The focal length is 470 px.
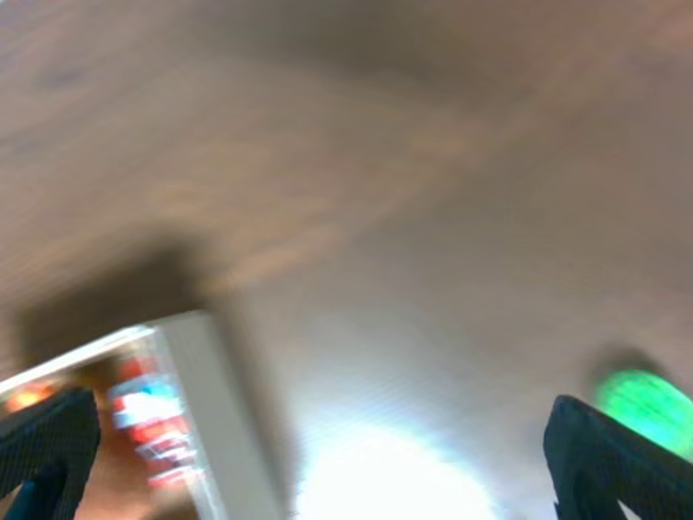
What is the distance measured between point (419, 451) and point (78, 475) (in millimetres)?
303

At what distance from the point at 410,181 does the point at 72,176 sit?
28.4cm

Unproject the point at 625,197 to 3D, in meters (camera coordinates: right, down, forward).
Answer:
(0.196, -0.044, 0.340)

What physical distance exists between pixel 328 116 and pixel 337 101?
0.042 ft

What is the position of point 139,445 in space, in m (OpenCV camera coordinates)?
(-0.144, 0.129, 0.315)

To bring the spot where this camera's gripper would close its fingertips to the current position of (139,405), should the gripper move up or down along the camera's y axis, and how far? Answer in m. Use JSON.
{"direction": "down", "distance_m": 0.065}

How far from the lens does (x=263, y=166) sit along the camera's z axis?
1.207 feet

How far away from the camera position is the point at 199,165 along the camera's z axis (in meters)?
0.373

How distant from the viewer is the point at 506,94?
0.350m

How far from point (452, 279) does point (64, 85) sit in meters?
0.364

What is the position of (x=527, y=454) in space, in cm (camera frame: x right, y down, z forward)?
(12.9, 13.9, 34.4)

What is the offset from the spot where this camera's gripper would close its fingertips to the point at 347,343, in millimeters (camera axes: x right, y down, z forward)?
(7, 29, 264)

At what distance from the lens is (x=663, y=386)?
1.036 feet

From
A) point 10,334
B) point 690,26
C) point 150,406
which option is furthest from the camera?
point 10,334

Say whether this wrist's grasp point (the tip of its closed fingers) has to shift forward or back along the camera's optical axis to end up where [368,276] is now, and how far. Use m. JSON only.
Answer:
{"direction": "forward", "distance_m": 0.263}

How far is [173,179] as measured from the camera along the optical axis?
375 millimetres

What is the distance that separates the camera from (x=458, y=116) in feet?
1.158

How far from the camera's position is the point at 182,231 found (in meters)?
0.374

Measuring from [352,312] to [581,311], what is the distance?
0.162m

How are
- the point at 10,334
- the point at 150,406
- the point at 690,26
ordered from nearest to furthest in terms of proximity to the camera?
the point at 150,406
the point at 690,26
the point at 10,334

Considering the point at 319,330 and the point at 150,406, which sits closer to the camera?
the point at 150,406

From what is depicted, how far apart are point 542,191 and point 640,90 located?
9.6 centimetres

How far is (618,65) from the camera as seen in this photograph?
1.122ft

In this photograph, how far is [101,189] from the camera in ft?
1.252

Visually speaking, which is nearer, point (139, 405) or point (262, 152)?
point (139, 405)

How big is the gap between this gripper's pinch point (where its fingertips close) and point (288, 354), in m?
0.274

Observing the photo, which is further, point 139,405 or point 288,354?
point 288,354
